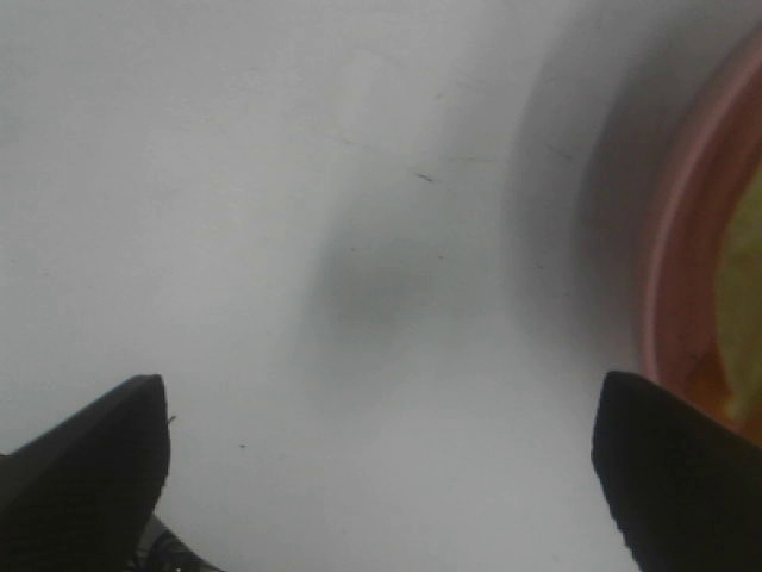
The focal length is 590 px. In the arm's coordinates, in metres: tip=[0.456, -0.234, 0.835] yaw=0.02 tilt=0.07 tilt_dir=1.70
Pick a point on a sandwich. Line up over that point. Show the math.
Sandwich: at (741, 279)
Spot straight below the gripper: (377, 283)
Offset right in the image ≈ 0.106 m
Offset up in the image ≈ 0.011 m
Image right, in the arm's axes = (cos(yaw), sin(yaw)) = (cos(0.02), sin(0.02)) = (1.000, 0.020)
Image up, in the arm's axes = (-sin(yaw), cos(yaw)) = (-0.020, 1.000)
Move = offset right × image right + offset up × image up = 0.106 × (1.000, 0.020) + 0.011 × (-0.020, 1.000) = (0.106, 0.013) m
Goal = tip + move = (0.456, -0.234) + (0.106, 0.013) = (0.562, -0.221) m
Length of the move = √(0.106² + 0.013²) = 0.107 m
Lined up already (within 0.02 m)? 0.107 ≥ 0.02, so no
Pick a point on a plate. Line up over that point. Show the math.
Plate: at (667, 274)
Spot straight below the gripper: (377, 283)
Offset right in the image ≈ 0.089 m
Offset up in the image ≈ 0.009 m
Image right, in the arm's axes = (cos(yaw), sin(yaw)) = (cos(0.02), sin(0.02)) = (1.000, 0.020)
Image up, in the arm's axes = (-sin(yaw), cos(yaw)) = (-0.020, 1.000)
Move = offset right × image right + offset up × image up = 0.089 × (1.000, 0.020) + 0.009 × (-0.020, 1.000) = (0.089, 0.011) m
Goal = tip + move = (0.456, -0.234) + (0.089, 0.011) = (0.545, -0.223) m
Length of the move = √(0.089² + 0.011²) = 0.090 m
Lined up already (within 0.02 m)? 0.090 ≥ 0.02, so no
